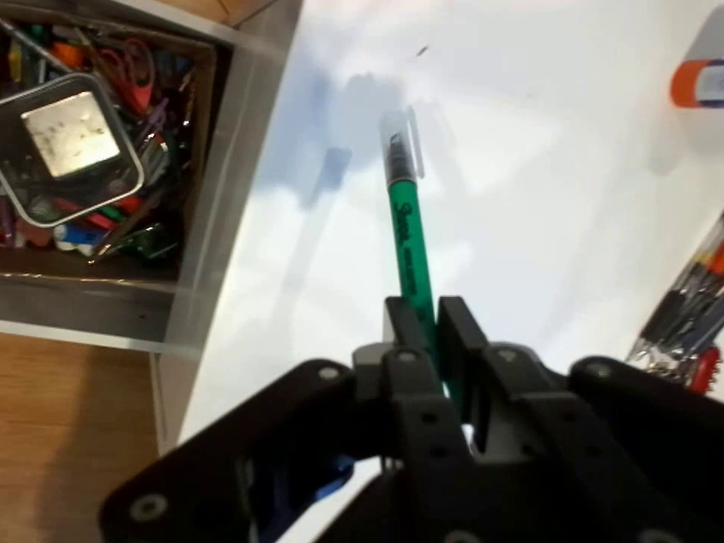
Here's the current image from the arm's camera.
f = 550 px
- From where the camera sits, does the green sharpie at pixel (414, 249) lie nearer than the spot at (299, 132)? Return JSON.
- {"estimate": true}
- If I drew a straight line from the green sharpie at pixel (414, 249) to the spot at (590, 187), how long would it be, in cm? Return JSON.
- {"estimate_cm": 22.1}
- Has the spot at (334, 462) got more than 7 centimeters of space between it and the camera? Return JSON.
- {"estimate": true}
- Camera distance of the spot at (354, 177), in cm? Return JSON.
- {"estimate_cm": 29.4}
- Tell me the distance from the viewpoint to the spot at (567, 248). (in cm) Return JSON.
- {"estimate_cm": 36.3}
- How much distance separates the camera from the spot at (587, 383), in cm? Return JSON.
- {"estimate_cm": 12.1}
